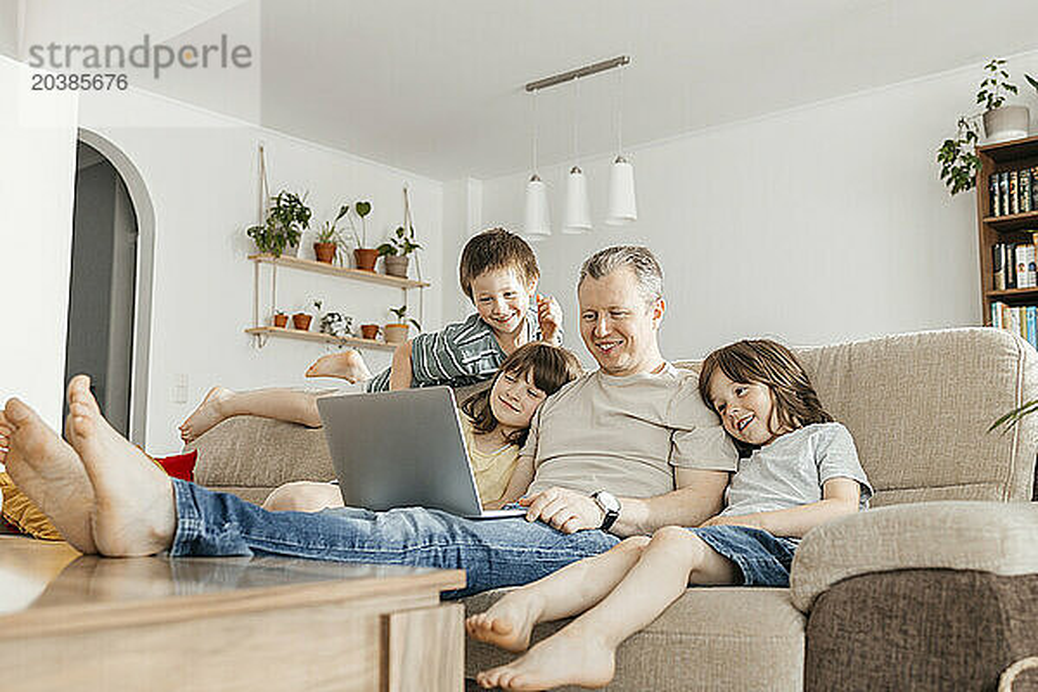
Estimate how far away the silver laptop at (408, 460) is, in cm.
179.4
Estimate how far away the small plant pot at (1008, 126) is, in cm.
429.7
